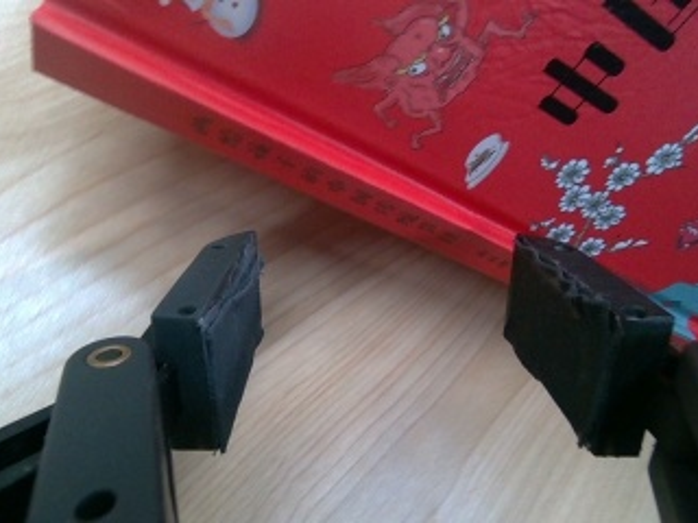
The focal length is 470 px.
[request] Camera-to-spot at pixel (x=251, y=134) range (cm)? Number only.
[reply] 9.8
[request] Quick sanity check: the spot at pixel (x=210, y=205) more than 21 cm out from the camera?
[reply] no
[request] Less than 26 cm between the lens and the spot at pixel (x=646, y=495)?
[reply] yes
[request] camera to the spot at pixel (x=297, y=42) distance pls
Give it in cm. Number only.
[reply] 9.6
